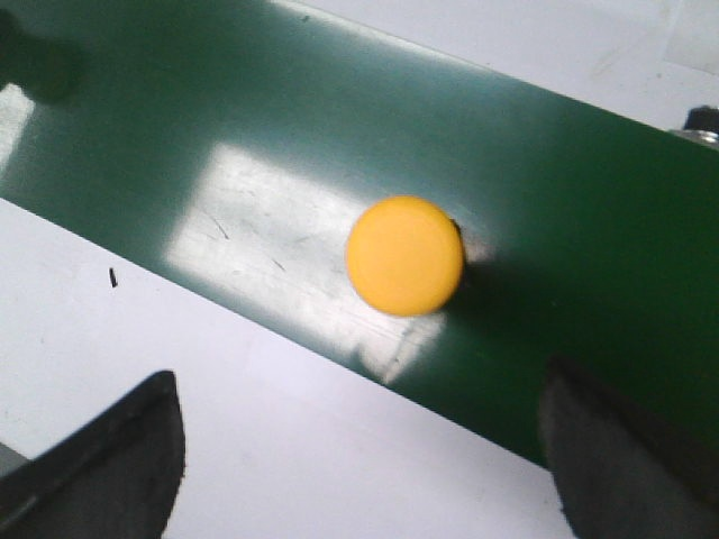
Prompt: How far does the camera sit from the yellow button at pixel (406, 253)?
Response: 14.5 cm

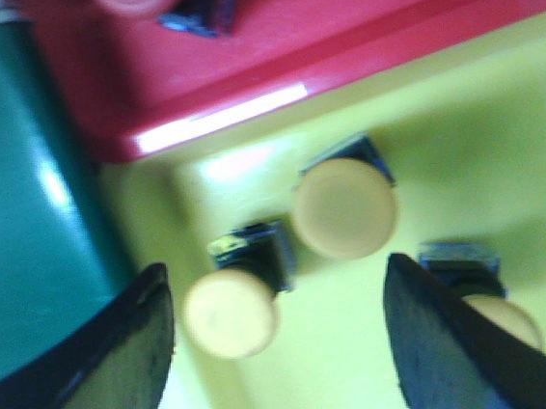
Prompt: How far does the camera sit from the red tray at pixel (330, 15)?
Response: 22.9 cm

